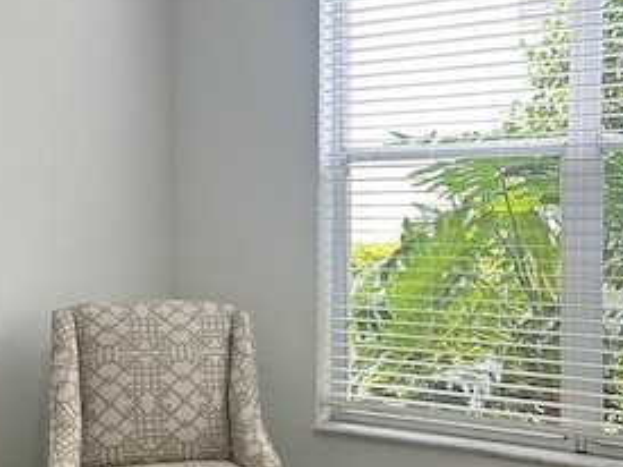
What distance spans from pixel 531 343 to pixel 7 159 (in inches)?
70.1

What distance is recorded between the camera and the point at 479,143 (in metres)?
3.18

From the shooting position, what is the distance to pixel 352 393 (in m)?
3.45

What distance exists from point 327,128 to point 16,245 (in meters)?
1.13

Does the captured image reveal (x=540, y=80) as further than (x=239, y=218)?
No

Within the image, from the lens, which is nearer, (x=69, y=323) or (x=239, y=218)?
(x=69, y=323)

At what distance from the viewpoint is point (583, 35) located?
9.71ft

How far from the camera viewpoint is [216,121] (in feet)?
12.2

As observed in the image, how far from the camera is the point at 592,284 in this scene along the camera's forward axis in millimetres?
2957

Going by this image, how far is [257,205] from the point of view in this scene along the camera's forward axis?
363cm

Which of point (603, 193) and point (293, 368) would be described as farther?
point (293, 368)

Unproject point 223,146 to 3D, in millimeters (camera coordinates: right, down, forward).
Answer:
(-332, -329, 3705)

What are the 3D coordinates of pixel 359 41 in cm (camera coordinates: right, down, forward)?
(17, -67, 342)

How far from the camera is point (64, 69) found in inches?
134

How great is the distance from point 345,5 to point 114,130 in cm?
95

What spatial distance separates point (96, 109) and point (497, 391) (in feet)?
5.58

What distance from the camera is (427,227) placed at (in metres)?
3.30

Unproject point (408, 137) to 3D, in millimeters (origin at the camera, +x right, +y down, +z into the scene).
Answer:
(331, -327, 3326)

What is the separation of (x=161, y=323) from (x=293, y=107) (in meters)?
0.91

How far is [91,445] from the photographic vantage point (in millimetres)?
3057

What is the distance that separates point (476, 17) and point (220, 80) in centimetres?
104
